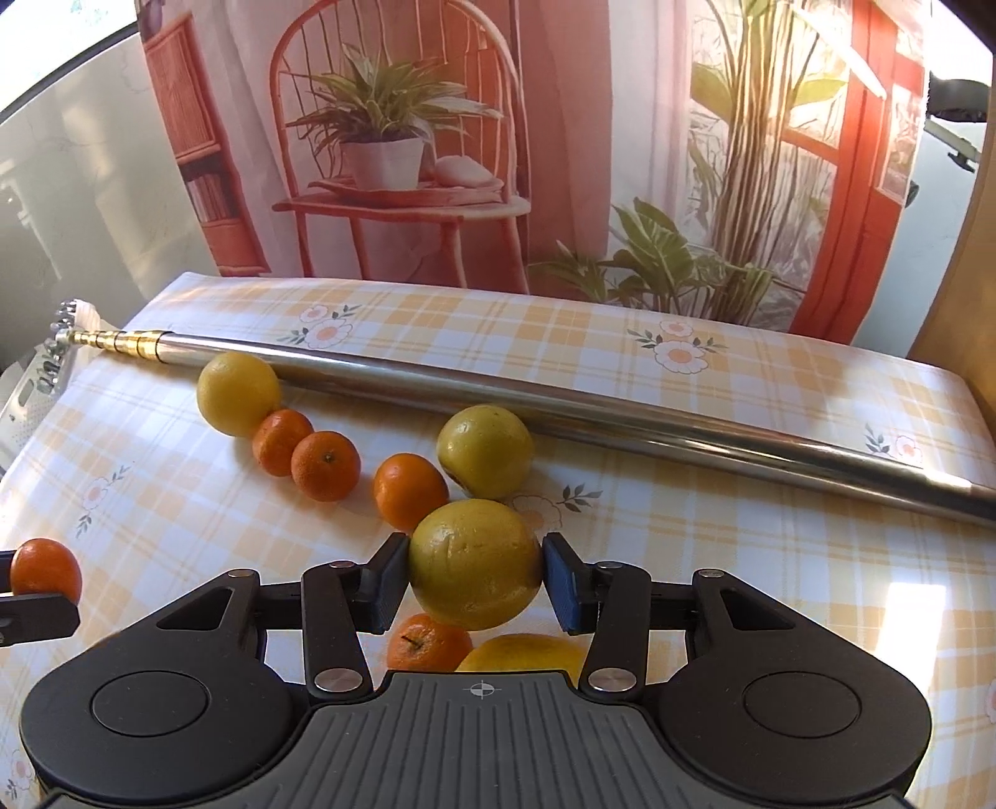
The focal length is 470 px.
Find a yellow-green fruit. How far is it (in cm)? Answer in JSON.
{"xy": [475, 569], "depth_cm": 11.8}
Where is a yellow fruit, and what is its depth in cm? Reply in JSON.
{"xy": [236, 386], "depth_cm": 25.6}
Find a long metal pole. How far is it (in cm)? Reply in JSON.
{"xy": [596, 419], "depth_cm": 23.9}
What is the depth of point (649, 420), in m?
0.231
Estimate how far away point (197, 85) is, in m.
0.533
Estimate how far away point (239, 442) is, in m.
0.285
